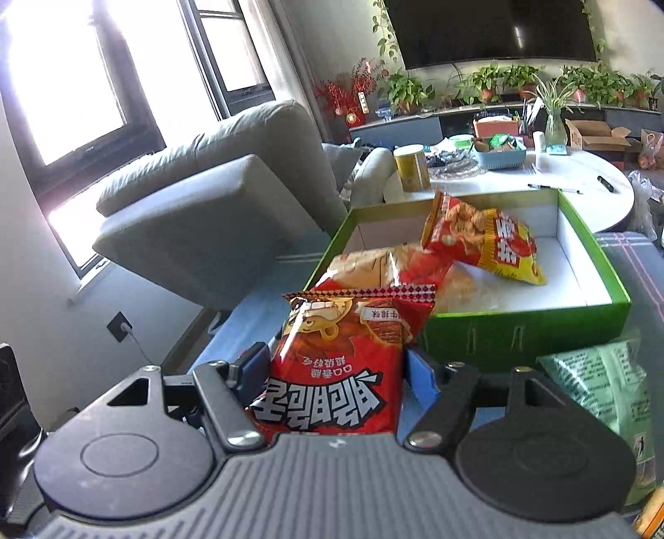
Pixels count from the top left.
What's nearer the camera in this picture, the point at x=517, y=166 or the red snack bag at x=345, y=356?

the red snack bag at x=345, y=356

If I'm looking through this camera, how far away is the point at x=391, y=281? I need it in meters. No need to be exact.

0.21 m

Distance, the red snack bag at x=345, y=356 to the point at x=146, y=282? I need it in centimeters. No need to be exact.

103 cm

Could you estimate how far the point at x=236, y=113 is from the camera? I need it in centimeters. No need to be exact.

148 cm

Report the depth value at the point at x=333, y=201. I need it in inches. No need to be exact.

20 in

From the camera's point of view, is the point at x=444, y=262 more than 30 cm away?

no

